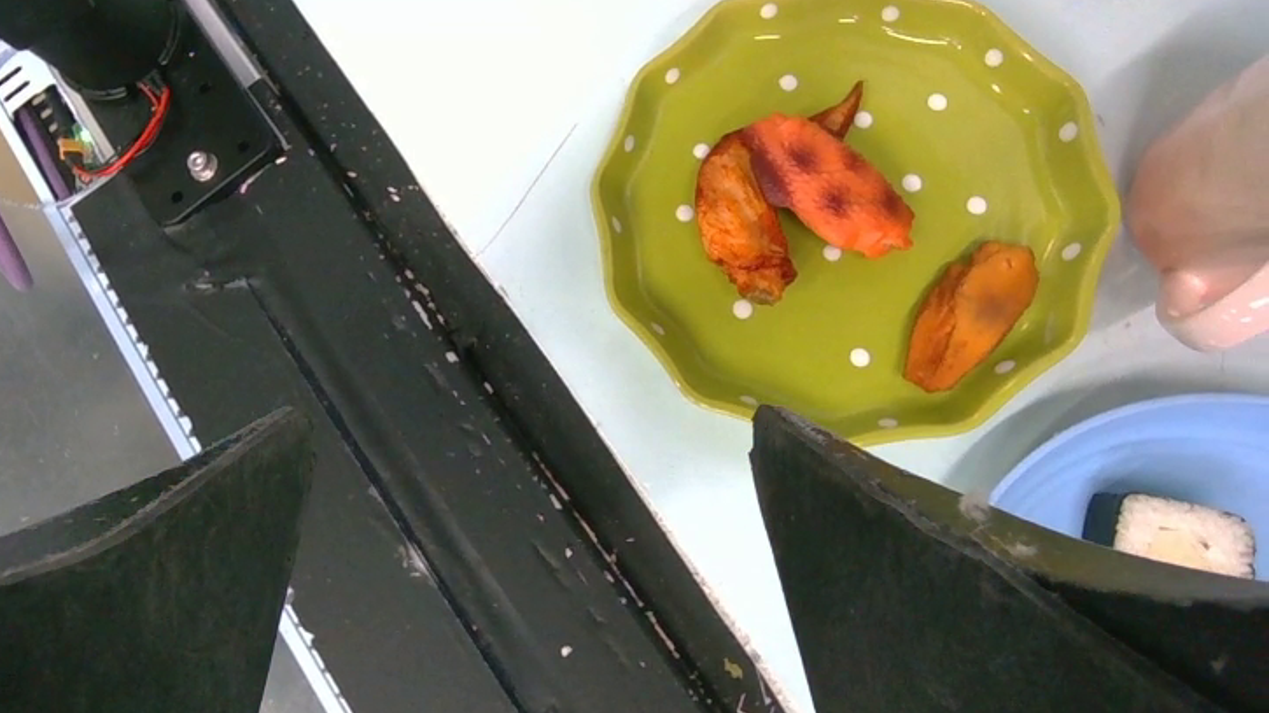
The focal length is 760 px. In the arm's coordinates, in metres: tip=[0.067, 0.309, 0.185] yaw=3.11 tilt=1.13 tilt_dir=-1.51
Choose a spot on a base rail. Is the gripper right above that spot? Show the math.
Base rail: pixel (382, 317)
Where the gripper would land: (612, 473)
Gap right in the image ≈ -0.101 m
Gap up in the image ≈ 0.069 m
Image right, in the arm's axes = (cos(yaw), sin(yaw)) = (cos(3.11), sin(3.11)) = (-1.000, 0.032)
Image up, in the arm's axes = (-sin(yaw), cos(yaw)) = (-0.032, -1.000)
Move = gap right · image right + gap up · image up = -0.101 · (-1.000, 0.032) + 0.069 · (-0.032, -1.000) = (0.099, -0.072) m
New position = tip + move = (0.067, 0.309) + (0.099, -0.072) = (0.166, 0.237) m
Length of the move = √(0.099² + (-0.072)²) = 0.122 m
Lined up (within 0.02 m)? 0.122 ≥ 0.02, so no
